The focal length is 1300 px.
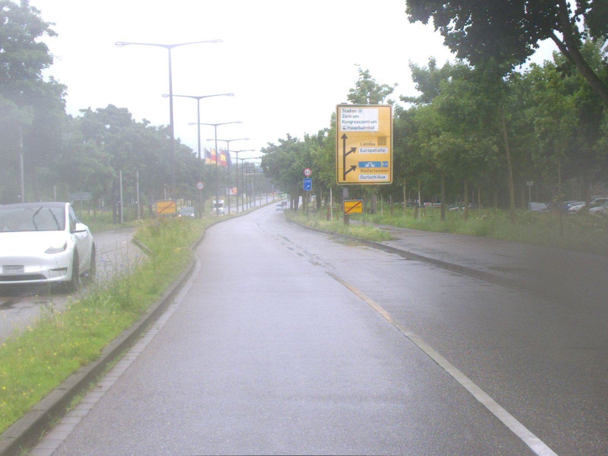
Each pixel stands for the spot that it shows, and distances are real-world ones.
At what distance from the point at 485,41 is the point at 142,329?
1945 cm

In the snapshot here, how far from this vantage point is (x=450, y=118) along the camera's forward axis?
196ft

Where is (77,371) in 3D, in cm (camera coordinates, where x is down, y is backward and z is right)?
(115, -1045, -182)

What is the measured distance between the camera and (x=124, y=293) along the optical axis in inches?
627

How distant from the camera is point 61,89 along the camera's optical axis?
219 ft

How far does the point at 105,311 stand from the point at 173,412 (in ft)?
18.3

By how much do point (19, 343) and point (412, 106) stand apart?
60.6 m

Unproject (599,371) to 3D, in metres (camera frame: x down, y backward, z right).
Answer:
(1.32, -12.14, 2.74)

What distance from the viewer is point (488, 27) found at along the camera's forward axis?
31558mm

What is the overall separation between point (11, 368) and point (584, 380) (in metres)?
4.94

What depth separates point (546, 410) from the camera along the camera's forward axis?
9793mm

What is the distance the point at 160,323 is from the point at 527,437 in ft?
25.0

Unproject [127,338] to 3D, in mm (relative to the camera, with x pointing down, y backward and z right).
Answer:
(1131, -13421, -1824)

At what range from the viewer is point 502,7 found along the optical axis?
3211 centimetres

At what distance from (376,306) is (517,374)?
7.52 metres

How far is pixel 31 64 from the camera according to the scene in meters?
66.8

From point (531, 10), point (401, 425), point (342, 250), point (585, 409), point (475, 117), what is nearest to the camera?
point (401, 425)

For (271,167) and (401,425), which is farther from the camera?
(271,167)

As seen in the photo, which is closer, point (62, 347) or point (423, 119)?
point (62, 347)

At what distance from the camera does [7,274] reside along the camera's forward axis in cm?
2228

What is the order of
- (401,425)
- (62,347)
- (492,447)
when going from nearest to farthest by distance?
(492,447), (401,425), (62,347)

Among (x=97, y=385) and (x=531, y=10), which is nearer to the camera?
(x=97, y=385)

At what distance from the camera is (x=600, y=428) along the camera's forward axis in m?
9.04
